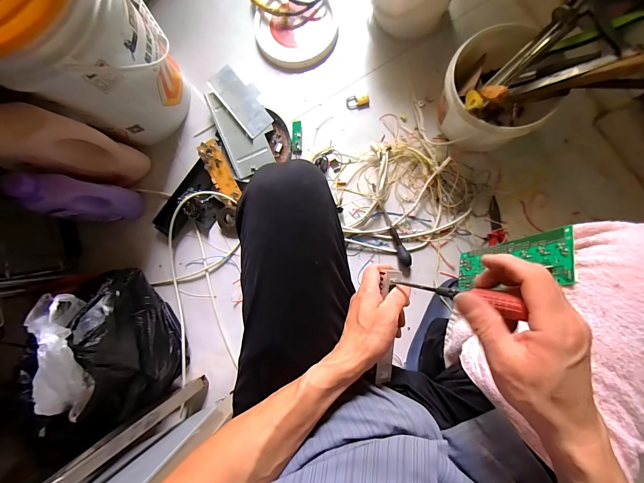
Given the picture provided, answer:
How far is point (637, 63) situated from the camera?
497 mm

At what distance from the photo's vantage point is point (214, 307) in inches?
30.93

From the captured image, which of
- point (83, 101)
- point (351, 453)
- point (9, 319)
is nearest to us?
point (351, 453)

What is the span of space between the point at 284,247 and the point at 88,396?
0.548m

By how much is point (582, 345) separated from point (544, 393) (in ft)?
0.144

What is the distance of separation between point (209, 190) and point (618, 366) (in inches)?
32.13

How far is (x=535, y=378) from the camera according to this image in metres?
0.226

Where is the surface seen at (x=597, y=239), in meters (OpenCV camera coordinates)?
(0.319, -0.002, 0.353)

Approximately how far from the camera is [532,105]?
28.10 inches

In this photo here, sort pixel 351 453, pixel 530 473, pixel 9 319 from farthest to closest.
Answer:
pixel 9 319 > pixel 530 473 > pixel 351 453

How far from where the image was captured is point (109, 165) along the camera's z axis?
763 millimetres

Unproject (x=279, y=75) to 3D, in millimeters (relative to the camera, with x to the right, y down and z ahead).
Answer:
(-113, -441, 810)

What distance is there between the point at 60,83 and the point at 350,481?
752 mm

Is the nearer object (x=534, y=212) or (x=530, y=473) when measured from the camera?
(x=530, y=473)

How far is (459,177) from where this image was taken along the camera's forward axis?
731mm

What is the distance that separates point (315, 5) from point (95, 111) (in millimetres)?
600

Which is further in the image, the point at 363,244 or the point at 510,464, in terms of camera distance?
the point at 363,244

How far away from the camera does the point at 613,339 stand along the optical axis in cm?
30.6

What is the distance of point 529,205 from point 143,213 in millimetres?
993

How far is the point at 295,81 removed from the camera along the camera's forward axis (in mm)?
817

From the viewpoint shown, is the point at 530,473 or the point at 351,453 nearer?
the point at 351,453

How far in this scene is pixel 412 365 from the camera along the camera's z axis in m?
0.680

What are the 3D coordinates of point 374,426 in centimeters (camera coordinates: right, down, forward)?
(5.7, 20.1, 33.1)
